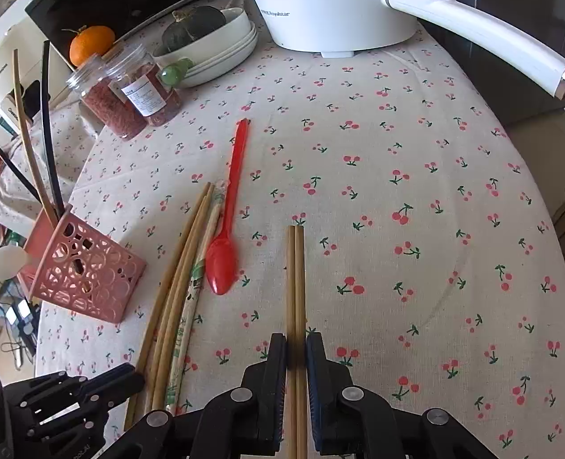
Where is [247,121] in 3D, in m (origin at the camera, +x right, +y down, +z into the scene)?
(-0.039, -0.118, 0.282)

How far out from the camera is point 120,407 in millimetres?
173

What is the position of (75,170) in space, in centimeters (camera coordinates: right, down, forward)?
(-52.2, -17.1, 54.0)

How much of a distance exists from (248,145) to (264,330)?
0.583ft

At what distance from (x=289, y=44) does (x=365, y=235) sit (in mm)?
290

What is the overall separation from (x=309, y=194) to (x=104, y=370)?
249 millimetres

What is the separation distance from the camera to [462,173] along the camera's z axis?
0.186m

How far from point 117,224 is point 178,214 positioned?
0.316 feet

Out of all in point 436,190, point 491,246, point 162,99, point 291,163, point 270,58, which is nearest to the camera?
point 491,246

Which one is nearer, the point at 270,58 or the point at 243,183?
the point at 243,183

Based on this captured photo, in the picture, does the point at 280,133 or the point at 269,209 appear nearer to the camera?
the point at 269,209

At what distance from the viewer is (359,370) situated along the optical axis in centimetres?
14.4

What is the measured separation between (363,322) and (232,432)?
12.0 centimetres

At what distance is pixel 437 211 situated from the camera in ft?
0.582

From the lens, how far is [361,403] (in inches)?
2.47

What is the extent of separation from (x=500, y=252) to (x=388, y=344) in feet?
0.345

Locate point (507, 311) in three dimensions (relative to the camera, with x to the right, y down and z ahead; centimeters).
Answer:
(14.5, 4.7, 12.8)

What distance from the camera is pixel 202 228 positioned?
9.06 inches

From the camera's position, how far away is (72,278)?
6.51 inches

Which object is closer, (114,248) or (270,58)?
(114,248)

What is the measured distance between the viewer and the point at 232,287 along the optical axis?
196mm

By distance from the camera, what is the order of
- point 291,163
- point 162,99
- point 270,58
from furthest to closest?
1. point 270,58
2. point 162,99
3. point 291,163

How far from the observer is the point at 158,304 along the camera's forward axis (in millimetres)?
205
